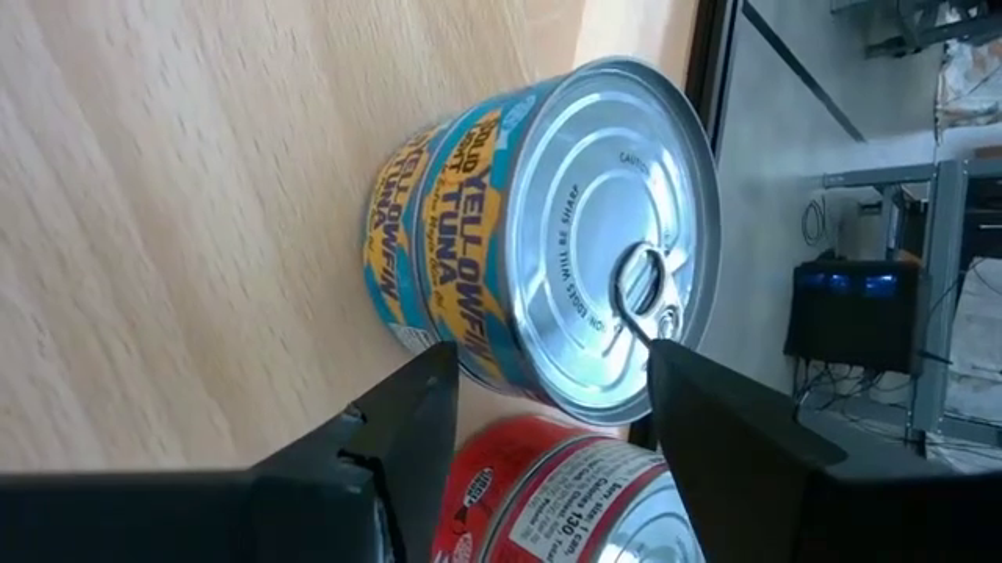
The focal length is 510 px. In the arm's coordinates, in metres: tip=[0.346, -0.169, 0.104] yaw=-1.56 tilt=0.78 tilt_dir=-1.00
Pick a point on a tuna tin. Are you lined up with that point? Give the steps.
Tuna tin: at (540, 236)
Where the gripper would land if it went straight down: (538, 364)
Error right in the picture: about 0.000 m
Error up in the picture: about 0.028 m
Picture right, in the arm's axes = (cos(yaw), sin(yaw)) = (cos(-1.56), sin(-1.56)) = (0.011, -1.000)
Picture up, in the arm's axes = (-sin(yaw), cos(yaw)) = (1.000, 0.011)
Move = error right * picture right + error up * picture up = 0.000 * (0.011, -1.000) + 0.028 * (1.000, 0.011) = (0.028, 0.000) m
New position = tip + move = (0.346, -0.169) + (0.028, 0.000) = (0.374, -0.169) m
Length of the move = sqrt(0.028^2 + 0.000^2) = 0.028 m
Lined up (within 0.02 m)? 0.028 >= 0.02, so no
